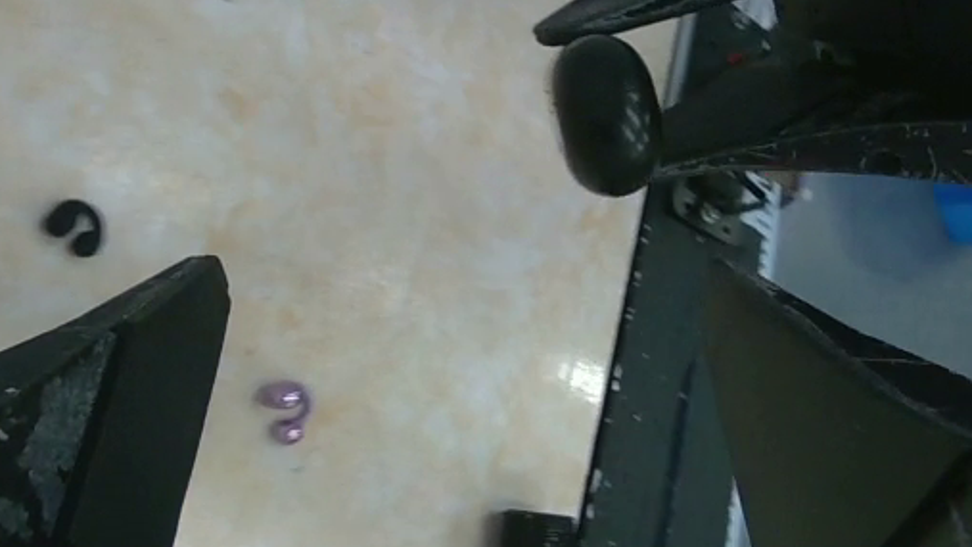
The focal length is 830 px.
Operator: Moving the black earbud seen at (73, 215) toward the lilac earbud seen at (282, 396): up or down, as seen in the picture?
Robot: down
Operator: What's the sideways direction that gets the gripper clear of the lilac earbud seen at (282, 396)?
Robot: right
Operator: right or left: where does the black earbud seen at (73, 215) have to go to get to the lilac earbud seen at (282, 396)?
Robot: right
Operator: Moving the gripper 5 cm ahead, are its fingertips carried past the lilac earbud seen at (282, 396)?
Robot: no
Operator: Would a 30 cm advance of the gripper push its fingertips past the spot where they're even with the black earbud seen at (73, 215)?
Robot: yes
